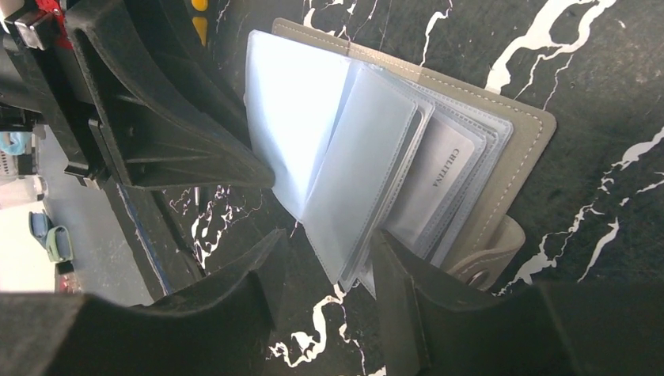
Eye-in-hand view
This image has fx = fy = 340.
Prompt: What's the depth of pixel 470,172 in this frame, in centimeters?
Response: 13.1 cm

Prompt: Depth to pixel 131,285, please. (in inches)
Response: 19.2 in

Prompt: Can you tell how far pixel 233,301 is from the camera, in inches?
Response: 2.8 in

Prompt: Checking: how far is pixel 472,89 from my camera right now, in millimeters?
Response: 141 mm

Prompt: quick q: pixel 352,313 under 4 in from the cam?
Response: No

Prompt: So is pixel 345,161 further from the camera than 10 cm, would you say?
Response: Yes

